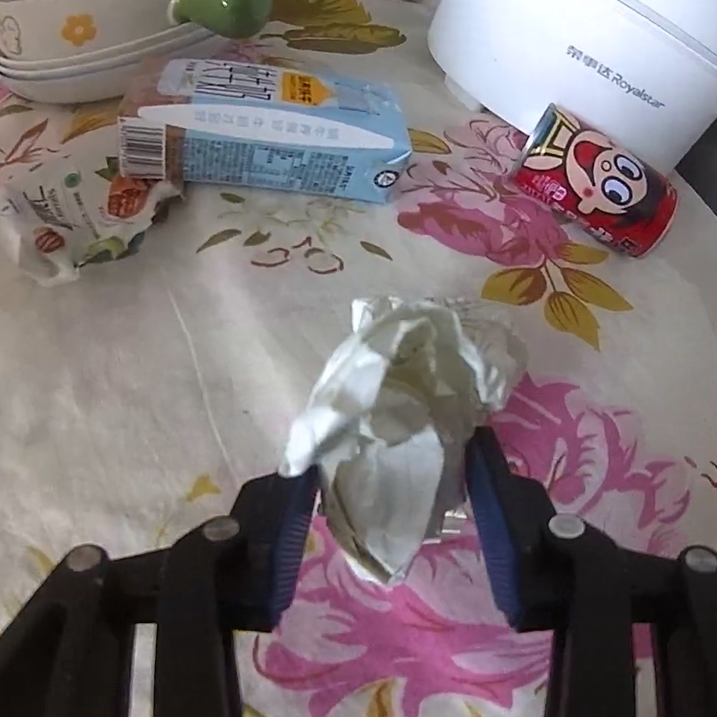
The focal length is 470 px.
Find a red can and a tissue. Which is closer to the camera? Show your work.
Red can: pixel (573, 166), depth ≈ 20.7 cm
Tissue: pixel (401, 396), depth ≈ 10.8 cm
Comparison: 10.8 < 20.7
Closer: tissue
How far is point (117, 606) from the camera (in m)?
0.062
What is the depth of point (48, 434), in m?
0.115
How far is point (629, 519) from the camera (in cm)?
15.2
